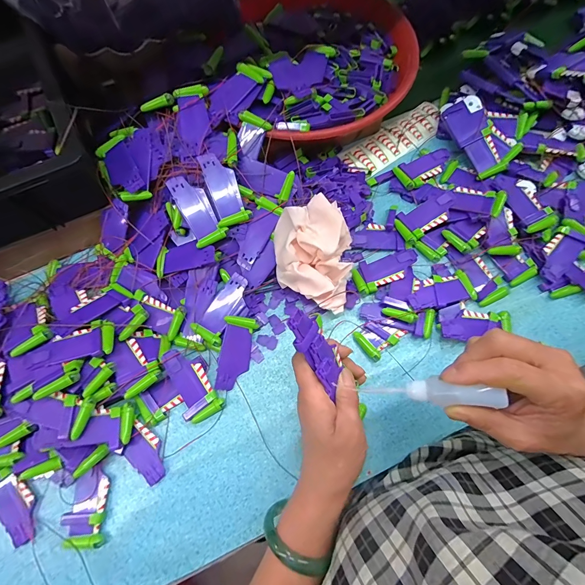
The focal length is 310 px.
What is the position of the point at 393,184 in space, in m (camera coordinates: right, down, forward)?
(0.149, -0.160, 0.456)

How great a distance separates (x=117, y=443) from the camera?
1.107 feet

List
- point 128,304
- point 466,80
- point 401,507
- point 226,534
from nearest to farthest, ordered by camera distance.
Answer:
point 401,507 → point 226,534 → point 128,304 → point 466,80

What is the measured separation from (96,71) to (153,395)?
47.2 cm

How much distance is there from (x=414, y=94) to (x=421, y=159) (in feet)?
0.61

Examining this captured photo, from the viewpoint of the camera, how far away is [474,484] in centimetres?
24.4

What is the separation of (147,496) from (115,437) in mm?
76

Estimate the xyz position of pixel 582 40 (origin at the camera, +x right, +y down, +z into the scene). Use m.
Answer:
(0.439, -0.381, 0.467)

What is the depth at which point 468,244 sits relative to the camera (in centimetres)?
41.4

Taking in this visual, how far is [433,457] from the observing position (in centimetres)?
32.1

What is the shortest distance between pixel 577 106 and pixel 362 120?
33.6 cm

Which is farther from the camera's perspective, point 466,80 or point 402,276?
point 466,80

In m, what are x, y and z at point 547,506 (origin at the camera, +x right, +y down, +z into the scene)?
(0.173, 0.146, 0.211)

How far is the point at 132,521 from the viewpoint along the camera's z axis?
1.098 ft

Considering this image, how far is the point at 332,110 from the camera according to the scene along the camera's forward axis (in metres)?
0.41

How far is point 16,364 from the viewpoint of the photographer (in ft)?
1.12

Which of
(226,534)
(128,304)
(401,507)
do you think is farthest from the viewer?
(128,304)

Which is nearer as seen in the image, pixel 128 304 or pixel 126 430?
pixel 126 430

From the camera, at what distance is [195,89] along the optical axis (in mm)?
386

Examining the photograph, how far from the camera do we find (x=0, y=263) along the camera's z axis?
39.6 cm

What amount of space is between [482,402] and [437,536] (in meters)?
0.09

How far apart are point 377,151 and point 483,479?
43.3 cm

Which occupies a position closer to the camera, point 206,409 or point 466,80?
point 206,409
